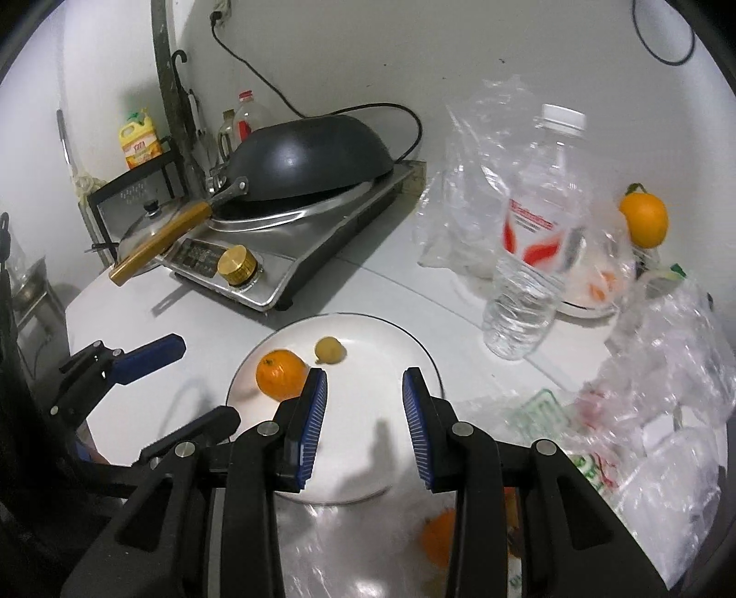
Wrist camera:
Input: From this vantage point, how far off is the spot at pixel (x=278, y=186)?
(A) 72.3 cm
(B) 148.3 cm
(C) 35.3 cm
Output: C
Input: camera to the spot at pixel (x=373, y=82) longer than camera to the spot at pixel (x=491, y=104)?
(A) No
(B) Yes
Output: B
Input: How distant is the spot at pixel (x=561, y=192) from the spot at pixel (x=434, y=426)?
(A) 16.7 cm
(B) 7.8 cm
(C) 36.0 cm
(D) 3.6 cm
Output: A
